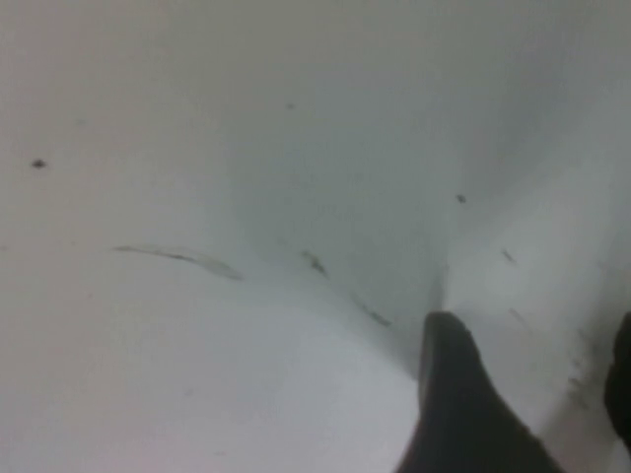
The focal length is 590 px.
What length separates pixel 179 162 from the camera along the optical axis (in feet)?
0.370

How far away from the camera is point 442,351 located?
0.313 feet

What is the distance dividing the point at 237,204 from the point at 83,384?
0.051m

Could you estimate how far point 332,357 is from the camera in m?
0.127

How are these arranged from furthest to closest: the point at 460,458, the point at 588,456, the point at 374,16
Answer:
the point at 588,456, the point at 374,16, the point at 460,458

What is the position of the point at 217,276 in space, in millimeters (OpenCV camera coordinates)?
(-18, 7, 120)

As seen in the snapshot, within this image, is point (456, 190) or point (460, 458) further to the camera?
point (456, 190)

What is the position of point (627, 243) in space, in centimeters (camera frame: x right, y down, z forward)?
(6.5, 0.0, 12.2)

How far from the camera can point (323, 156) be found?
11.3 centimetres

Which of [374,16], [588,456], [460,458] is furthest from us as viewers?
[588,456]

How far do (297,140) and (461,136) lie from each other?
0.031 metres

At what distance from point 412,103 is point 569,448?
0.086m

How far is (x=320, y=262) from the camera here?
0.120m

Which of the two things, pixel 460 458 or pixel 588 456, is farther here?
pixel 588 456

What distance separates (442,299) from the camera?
12.4 cm

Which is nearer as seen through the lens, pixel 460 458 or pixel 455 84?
pixel 460 458

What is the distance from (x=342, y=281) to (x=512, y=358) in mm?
41

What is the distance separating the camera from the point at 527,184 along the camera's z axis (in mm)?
117

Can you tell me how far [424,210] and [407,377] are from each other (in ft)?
0.123

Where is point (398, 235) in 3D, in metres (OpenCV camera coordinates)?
(0.018, -0.002, 0.119)

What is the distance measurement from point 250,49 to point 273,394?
0.233 ft

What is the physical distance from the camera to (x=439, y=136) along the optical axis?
11.3cm

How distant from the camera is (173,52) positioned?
10.7 cm
